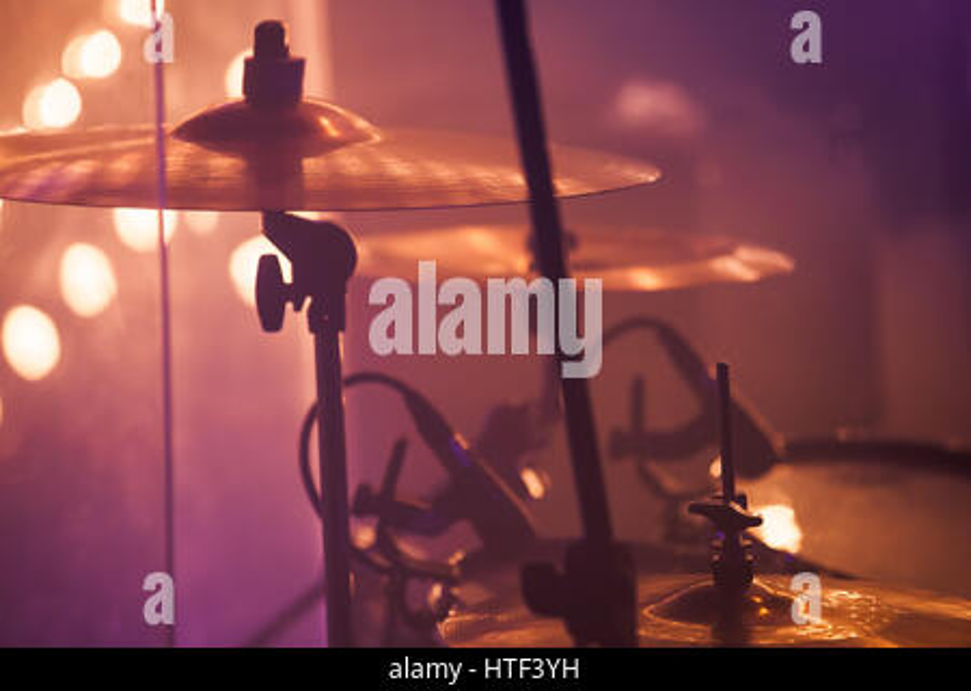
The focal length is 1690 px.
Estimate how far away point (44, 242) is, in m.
1.704
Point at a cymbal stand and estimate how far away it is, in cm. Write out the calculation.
Pixel: (326, 324)
Opposite edges: (296, 217), (348, 644)
Size in pixels = √((348 − 296)² + (644 − 217)²) = 430 px
True size ≈ 34.2 cm
Depth = focal length × true size / size in pixels = 1690 × 34.2 / 430 = 134.4 cm
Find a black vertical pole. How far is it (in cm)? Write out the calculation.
Pixel: (726, 435)
Opposite edges: (721, 363), (728, 502)
Size in pixels = √((728 − 721)² + (502 − 363)²) = 139 px
True size ≈ 10.0 cm
Depth = focal length × true size / size in pixels = 1690 × 10.0 / 139 = 121.6 cm
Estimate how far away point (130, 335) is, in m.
1.897
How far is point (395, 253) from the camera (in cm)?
199.0
